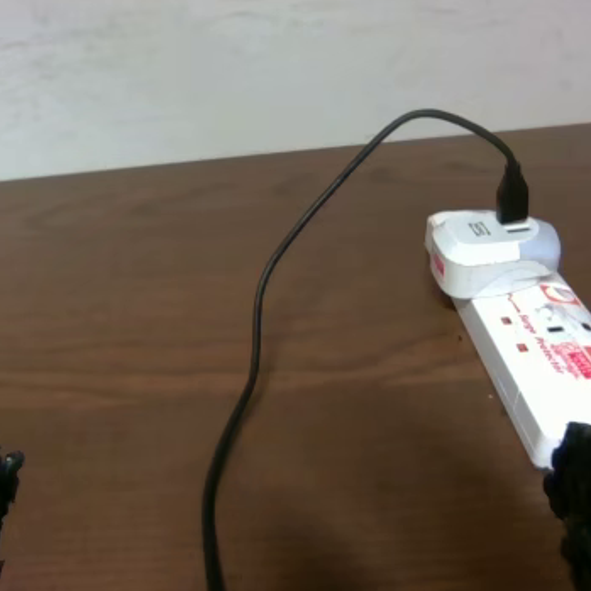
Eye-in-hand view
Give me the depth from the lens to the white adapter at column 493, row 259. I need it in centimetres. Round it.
Around 31 cm.
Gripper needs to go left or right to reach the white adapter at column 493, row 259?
Right.
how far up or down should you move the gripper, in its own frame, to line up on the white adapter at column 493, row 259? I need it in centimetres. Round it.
Down by 5 cm.
